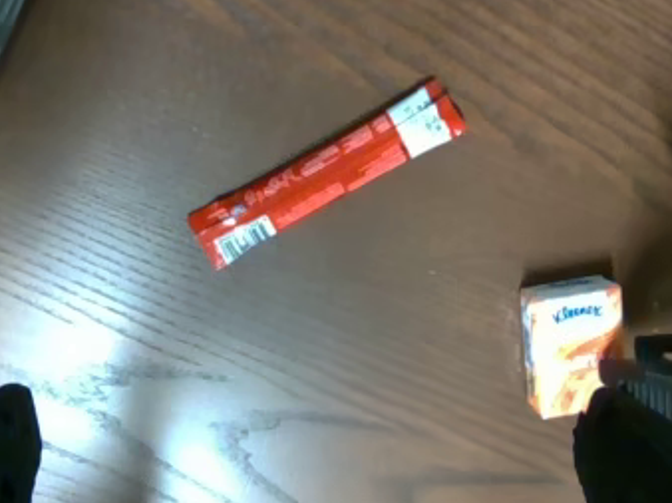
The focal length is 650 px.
Please say whether the red packet appears left or right of the barcode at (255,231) in the photo. right
Down or up: in the picture, where is the barcode compared with the red packet? down
